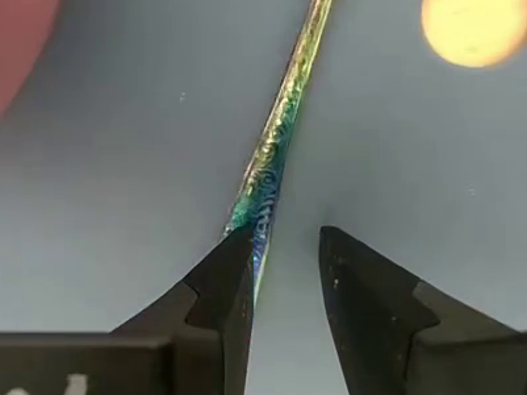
[request] lateral/vertical alignment correction for the spoon at x=287, y=113
Round it.
[reply] Left: 0 centimeters, up: 3 centimeters
